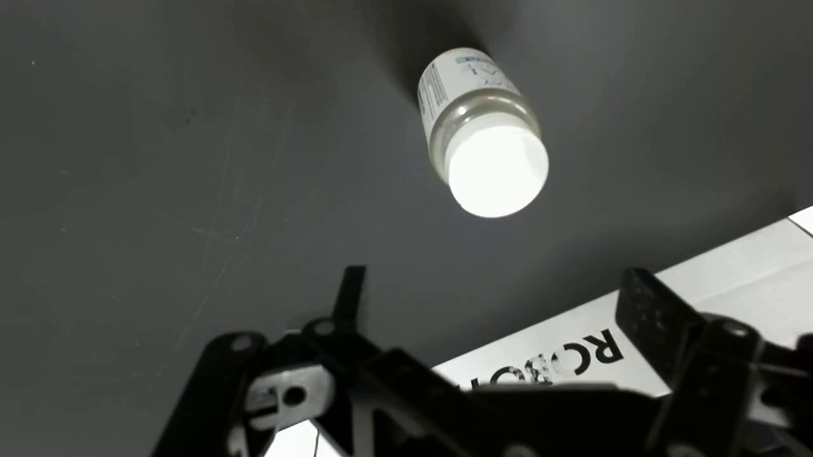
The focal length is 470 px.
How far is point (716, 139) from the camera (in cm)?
30.8
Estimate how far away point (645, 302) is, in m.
0.142
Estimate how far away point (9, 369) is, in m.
0.380
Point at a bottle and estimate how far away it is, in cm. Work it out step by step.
Location: (481, 125)
Edges: (430, 158), (529, 106)
Size in the image = sqrt((529 - 430)**2 + (158 - 106)**2) = 112 px
Physical size ~ 4.7 cm
Depth = focal length * physical size / size in the image = 470 * 4.7 / 112 = 19.7 cm
